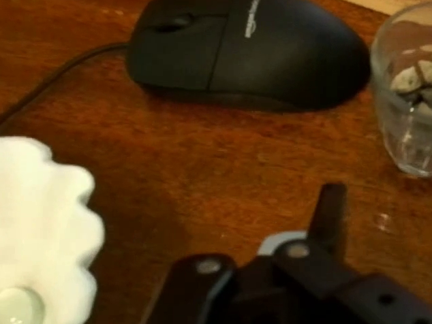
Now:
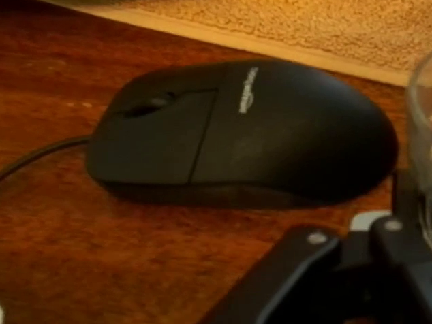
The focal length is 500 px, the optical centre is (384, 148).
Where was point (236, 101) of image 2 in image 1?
[242, 27]
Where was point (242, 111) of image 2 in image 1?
[247, 35]
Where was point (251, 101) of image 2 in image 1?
[254, 28]
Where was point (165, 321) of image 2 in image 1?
[193, 188]
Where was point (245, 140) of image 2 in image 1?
[249, 59]
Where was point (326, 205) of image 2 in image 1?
[310, 111]
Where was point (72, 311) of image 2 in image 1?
[126, 177]
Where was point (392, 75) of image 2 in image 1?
[374, 1]
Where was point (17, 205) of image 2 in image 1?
[74, 95]
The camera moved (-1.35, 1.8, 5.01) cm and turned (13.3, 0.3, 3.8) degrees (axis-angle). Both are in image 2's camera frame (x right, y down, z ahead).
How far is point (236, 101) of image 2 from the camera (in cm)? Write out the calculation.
In image 1: (242, 27)
Lens distortion: small
With the camera's turn undone = (242, 27) rotated by (-13.3, -0.3, -3.8) degrees = (239, 155)
Shift in y = 155 - 101 = 54 px
Pixels from centre = 155 - 148 = 7 px
Depth = (focal length * move down - pixels from centre * move ahead) / shift = (500 * 1.8 - 7 * 5.01) / 54 = (900 - 35.07) / 54 = 864.93 / 54 = 16.0 cm
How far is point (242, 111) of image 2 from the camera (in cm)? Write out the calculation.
In image 1: (247, 35)
Lens distortion: small
With the camera's turn undone = (247, 35) rotated by (-13.3, -0.3, -3.8) degrees = (244, 162)
Shift in y = 162 - 111 = 51 px
Pixels from centre = 162 - 148 = 14 px
Depth = (focal length * move down - pixels from centre * move ahead) / shift = (500 * 1.8 - 14 * 5.01) / 51 = (900 - 70.14) / 51 = 829.86 / 51 = 16.3 cm
